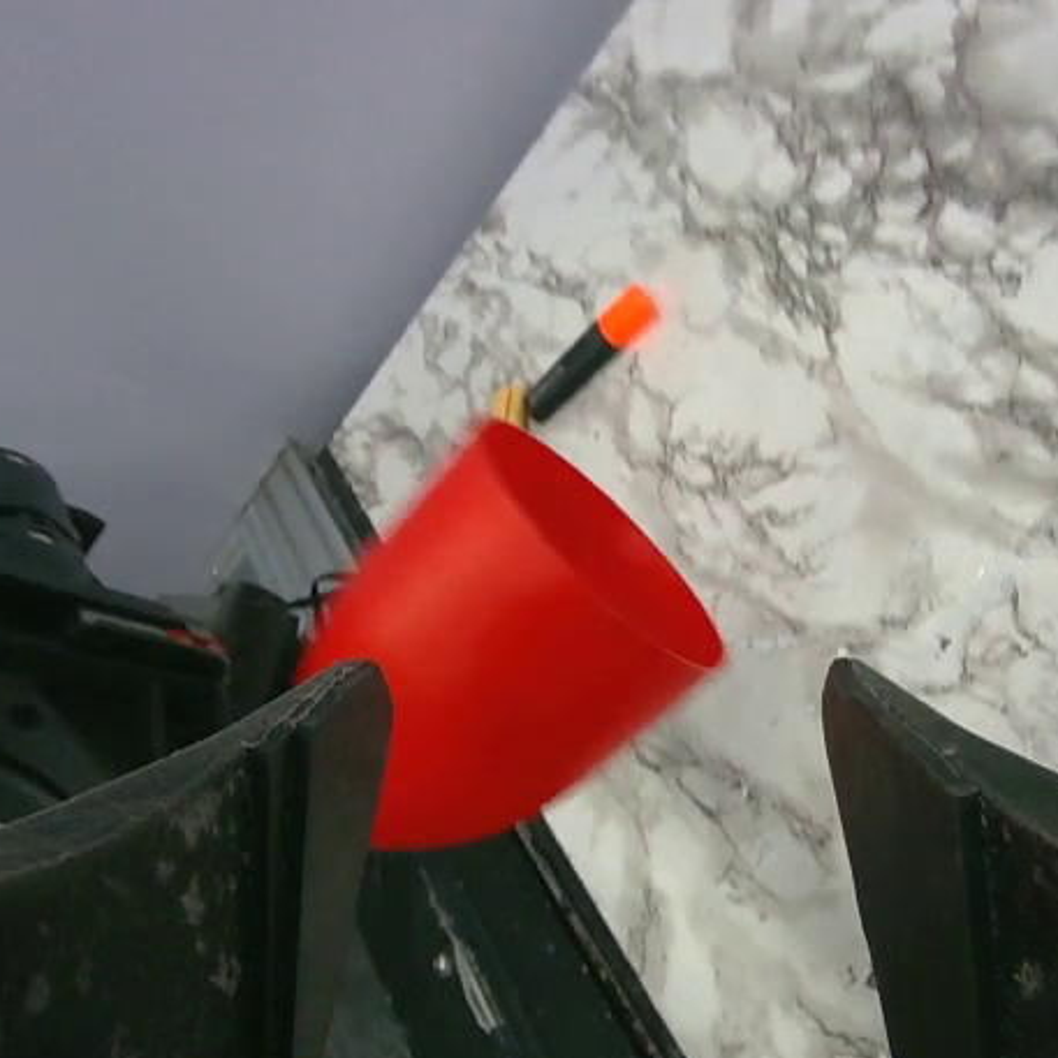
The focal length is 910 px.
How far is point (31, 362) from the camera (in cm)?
65.4
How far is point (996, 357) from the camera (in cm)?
40.5
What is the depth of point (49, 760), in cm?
25.3
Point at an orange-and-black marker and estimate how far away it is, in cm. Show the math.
Location: (633, 313)
Opposite edges: (531, 415), (649, 297)
Apparent size = sqrt((649 - 531)^2 + (415 - 297)^2) = 167 px
Physical size ≈ 10.5 cm
Depth = focal length * physical size / apparent size = 910 * 10.5 / 167 = 57.2 cm
